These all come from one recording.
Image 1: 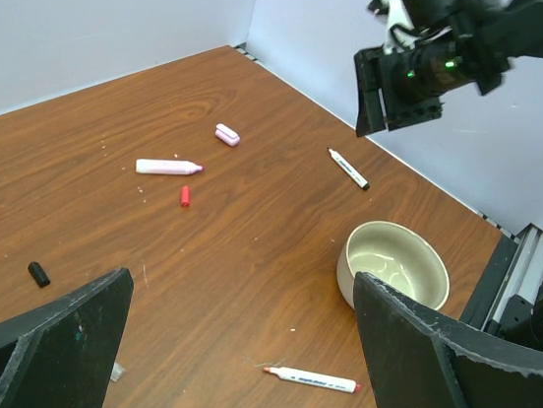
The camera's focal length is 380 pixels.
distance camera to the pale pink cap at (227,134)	660mm
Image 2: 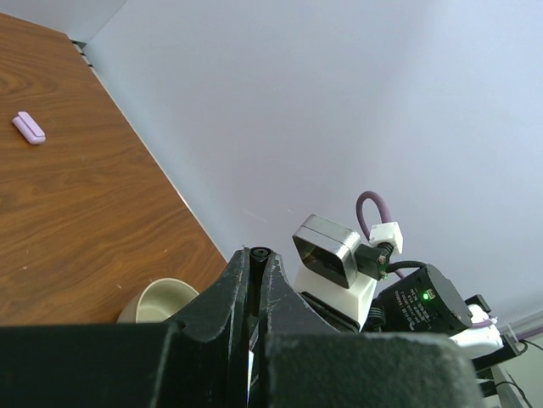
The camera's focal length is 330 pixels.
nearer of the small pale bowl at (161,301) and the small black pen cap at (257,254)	the small black pen cap
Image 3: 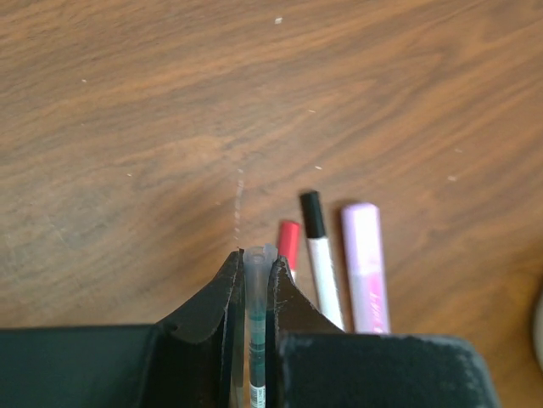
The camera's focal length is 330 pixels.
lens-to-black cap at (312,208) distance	215mm
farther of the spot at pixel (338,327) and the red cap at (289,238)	the red cap at (289,238)
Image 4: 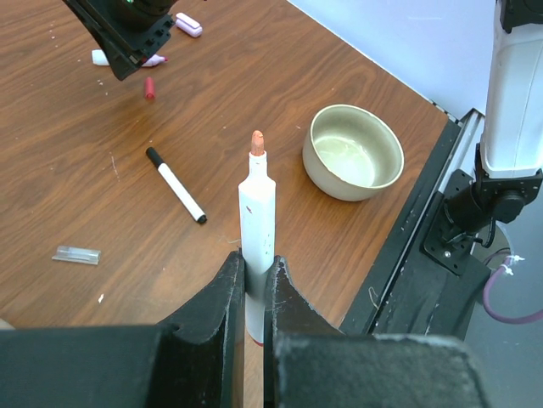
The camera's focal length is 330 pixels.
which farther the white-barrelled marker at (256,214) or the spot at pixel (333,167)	the spot at pixel (333,167)
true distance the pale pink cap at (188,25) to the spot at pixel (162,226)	359mm
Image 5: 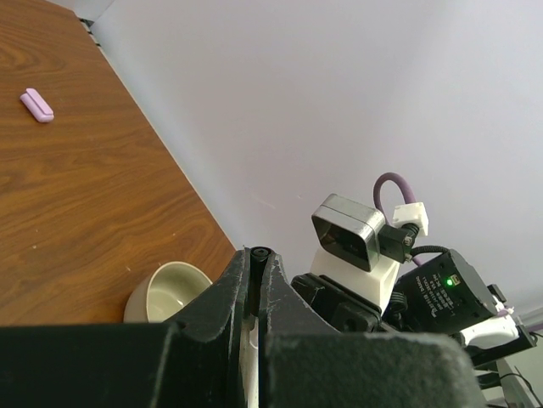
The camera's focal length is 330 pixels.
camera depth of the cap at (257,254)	138mm
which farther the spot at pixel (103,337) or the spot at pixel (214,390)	the spot at pixel (214,390)
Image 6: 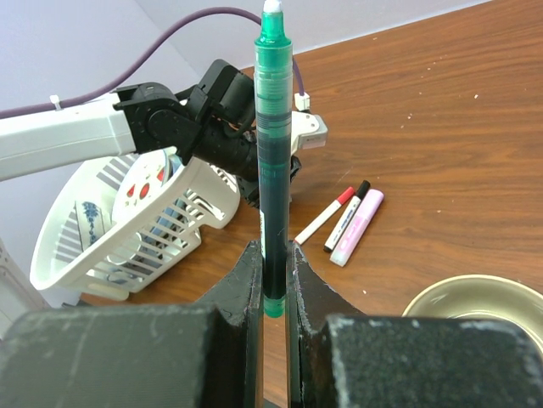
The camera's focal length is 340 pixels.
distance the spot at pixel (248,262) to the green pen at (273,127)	48mm
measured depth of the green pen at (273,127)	89mm
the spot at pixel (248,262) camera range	114mm
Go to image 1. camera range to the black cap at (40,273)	426mm
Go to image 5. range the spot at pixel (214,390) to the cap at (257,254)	82mm
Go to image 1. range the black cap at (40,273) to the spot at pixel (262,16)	737mm
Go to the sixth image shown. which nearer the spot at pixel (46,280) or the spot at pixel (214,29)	the spot at pixel (46,280)
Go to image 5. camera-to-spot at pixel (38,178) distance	407mm
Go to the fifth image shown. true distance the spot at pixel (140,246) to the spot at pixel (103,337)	501mm
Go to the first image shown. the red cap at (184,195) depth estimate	556mm
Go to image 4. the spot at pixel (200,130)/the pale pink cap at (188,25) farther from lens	the pale pink cap at (188,25)
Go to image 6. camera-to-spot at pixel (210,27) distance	849mm
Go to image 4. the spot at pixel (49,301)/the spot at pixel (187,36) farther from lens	the spot at pixel (187,36)
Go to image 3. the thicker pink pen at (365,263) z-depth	216mm
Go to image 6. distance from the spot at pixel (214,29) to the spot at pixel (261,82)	895mm
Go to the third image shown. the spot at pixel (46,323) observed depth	191mm
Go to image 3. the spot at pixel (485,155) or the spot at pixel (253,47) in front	the spot at pixel (253,47)
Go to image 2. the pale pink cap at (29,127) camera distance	457mm
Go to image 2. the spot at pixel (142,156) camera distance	679mm
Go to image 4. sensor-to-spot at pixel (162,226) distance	390mm
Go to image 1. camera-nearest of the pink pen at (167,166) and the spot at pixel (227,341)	the spot at pixel (227,341)
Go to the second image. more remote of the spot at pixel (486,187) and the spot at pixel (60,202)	the spot at pixel (486,187)
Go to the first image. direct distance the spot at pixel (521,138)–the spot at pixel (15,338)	777mm
